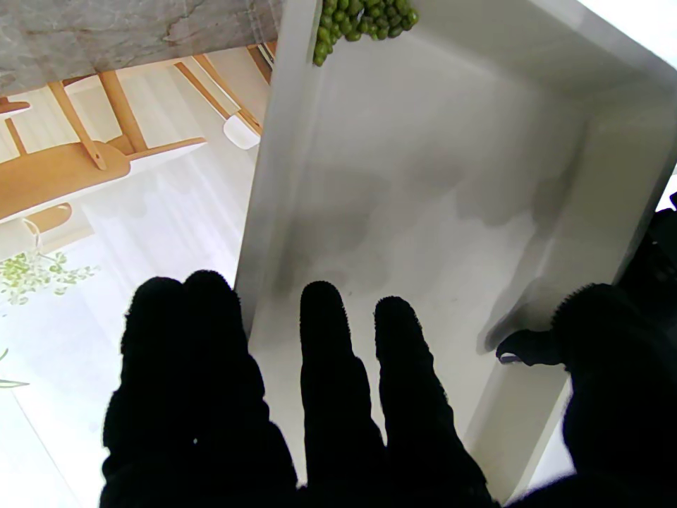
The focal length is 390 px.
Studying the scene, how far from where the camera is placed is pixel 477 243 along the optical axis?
0.24 meters

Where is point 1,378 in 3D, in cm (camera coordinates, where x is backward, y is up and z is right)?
(-36.4, -11.4, -30.7)

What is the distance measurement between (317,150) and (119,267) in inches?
13.20

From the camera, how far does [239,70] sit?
0.55 metres

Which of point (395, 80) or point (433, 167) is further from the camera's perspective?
point (433, 167)

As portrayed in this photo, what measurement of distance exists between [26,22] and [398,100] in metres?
0.34

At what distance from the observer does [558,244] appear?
25.3 centimetres

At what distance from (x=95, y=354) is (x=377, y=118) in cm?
37.2

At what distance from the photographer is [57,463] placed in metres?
0.36

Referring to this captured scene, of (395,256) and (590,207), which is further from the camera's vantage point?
(590,207)

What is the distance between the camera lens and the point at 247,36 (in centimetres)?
52.8

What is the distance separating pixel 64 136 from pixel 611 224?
0.52m

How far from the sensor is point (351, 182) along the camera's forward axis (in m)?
0.19

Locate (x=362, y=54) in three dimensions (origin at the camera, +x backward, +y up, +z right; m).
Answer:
(-0.173, 0.090, 0.011)

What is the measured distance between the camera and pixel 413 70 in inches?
7.32

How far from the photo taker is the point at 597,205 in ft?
0.77

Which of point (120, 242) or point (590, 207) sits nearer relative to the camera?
point (590, 207)

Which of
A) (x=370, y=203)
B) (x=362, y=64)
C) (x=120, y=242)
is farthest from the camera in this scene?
(x=120, y=242)

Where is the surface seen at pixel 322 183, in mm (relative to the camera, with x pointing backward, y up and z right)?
(-185, 34, -7)

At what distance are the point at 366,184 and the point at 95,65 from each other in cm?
41.8

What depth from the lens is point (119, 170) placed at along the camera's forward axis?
444 mm

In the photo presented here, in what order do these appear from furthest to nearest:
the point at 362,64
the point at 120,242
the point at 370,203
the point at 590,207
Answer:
the point at 120,242 → the point at 590,207 → the point at 370,203 → the point at 362,64

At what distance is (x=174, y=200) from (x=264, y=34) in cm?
27.3
